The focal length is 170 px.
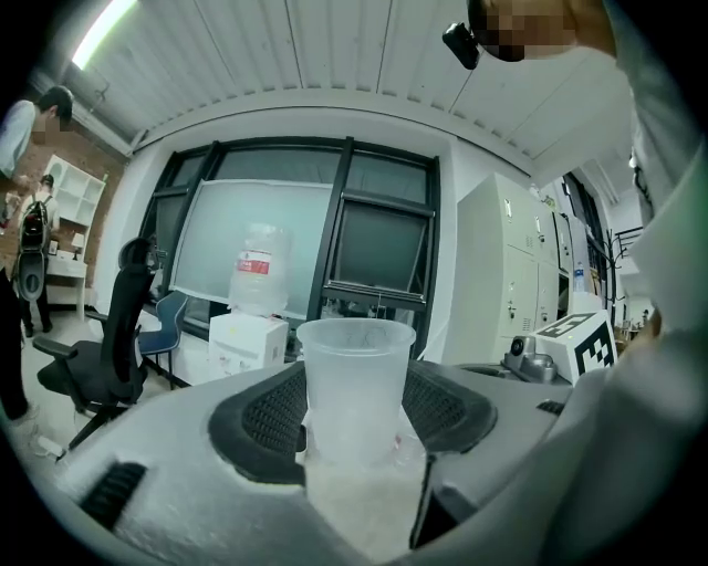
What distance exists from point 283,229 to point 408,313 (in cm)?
137.0

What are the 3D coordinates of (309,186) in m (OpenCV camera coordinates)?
(-0.422, -0.905, 1.440)

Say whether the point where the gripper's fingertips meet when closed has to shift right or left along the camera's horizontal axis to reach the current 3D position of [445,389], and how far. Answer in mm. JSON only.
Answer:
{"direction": "right", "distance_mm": 28}

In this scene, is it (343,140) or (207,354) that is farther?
(343,140)

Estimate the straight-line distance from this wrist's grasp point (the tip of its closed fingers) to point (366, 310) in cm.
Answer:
131.9

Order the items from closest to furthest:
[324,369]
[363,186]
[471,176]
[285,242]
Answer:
1. [324,369]
2. [285,242]
3. [471,176]
4. [363,186]

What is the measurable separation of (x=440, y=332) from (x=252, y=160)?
8.345 feet

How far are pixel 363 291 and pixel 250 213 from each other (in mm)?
1304

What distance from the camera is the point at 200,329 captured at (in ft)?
4.21

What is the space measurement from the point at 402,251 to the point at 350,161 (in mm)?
1055

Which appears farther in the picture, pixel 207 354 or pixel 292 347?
pixel 292 347

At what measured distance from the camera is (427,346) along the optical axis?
3.936ft

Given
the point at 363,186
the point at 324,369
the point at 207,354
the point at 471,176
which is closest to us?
the point at 324,369

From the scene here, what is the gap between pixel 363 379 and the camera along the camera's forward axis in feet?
0.22

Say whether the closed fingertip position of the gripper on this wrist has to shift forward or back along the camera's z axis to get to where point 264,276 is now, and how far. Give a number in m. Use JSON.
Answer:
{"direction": "forward", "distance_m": 0.596}

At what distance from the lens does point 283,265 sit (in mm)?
791

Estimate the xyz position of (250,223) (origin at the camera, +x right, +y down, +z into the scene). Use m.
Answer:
(-0.489, -0.272, 0.697)

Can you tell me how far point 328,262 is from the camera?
1303mm

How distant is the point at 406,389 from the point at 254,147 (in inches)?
97.66

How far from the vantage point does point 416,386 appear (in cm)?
7.4

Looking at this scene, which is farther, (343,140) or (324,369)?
(343,140)

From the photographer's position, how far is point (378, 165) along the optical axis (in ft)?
5.21

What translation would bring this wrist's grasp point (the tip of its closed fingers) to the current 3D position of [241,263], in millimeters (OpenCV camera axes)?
(-520, -132, 570)

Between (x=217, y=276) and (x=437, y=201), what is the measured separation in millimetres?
2210

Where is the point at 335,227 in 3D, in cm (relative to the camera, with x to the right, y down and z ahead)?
(-14.6, -44.4, 133.2)

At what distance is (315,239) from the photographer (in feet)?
4.59

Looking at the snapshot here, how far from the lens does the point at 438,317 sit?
1.16 m
